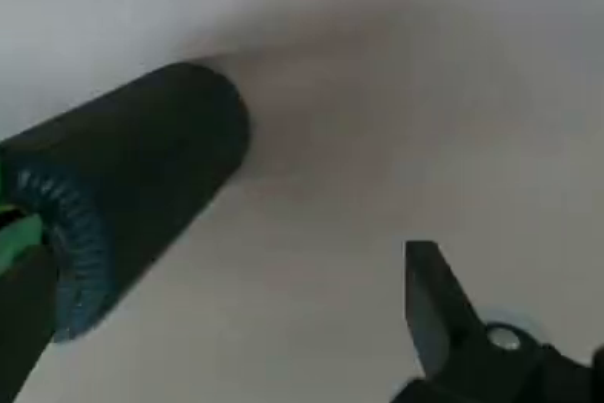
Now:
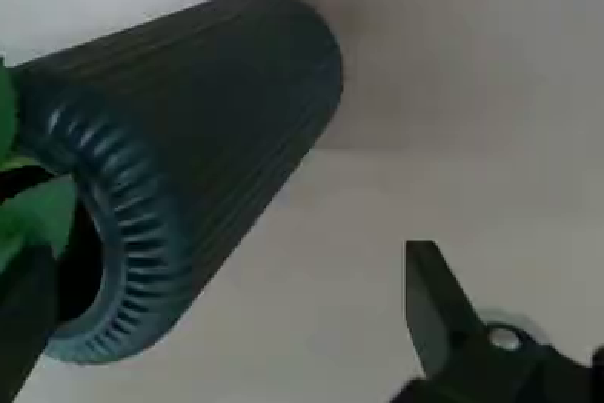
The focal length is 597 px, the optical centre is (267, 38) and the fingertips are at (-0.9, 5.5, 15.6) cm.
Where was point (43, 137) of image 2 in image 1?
[18, 191]
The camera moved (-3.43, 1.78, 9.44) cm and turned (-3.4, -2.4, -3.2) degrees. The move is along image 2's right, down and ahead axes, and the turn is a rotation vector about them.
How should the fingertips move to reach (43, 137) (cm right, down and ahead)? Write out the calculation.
In image 1: (18, 191)
Lens distortion: small
With the camera's turn undone = (18, 191) rotated by (3.4, 2.4, 3.2) degrees = (43, 139)
Parallax in y = 139 − 137 = 2 px, too small to triangulate
Estimated depth ≈ 15.1 cm
Right of the camera = (x − centre x) × depth / focal length = (43 − 267) × 15.1 / 597 = -5.7 cm
Down from the camera = (y − centre y) × depth / focal length = (137 − 38) × 15.1 / 597 = 2.5 cm
Offset = (right, down, depth) − fingertips = (-5.7, 2.5, 15.1) − (-0.9, 5.5, 15.6) = (-4.8, -3.0, -0.5) cm
Between the fingers? no
